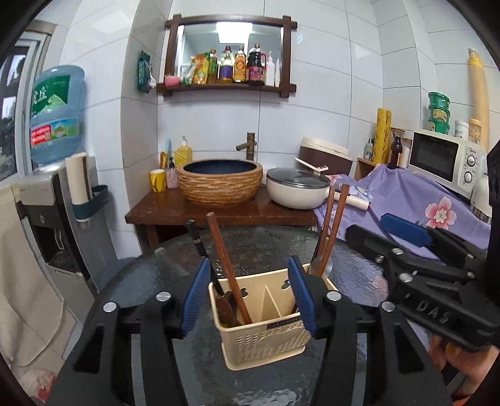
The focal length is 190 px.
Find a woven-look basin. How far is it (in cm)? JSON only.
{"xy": [220, 183], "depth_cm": 69.0}
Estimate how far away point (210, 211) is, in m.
0.74
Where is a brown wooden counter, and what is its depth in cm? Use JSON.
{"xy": [175, 209], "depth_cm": 74.7}
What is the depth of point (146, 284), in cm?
37.6
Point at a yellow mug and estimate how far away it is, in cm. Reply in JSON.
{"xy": [158, 180], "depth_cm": 90.6}
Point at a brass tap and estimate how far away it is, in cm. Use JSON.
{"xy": [248, 145], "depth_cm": 96.3}
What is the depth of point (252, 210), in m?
0.77
